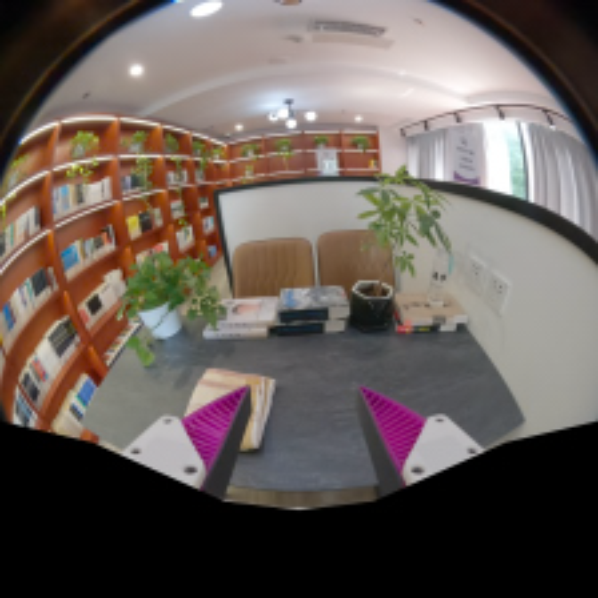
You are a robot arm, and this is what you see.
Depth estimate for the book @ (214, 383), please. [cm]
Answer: 49.9 cm from the camera.
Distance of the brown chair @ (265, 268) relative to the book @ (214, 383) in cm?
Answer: It comes to 76.0 cm.
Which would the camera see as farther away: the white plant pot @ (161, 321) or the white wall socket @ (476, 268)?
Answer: The white plant pot, it's more distant.
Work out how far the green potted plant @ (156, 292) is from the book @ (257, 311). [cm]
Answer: They're about 33.3 cm apart.
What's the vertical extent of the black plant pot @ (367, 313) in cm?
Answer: Its top is 11.4 cm up.
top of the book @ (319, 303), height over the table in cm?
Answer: It reaches 8.6 cm.
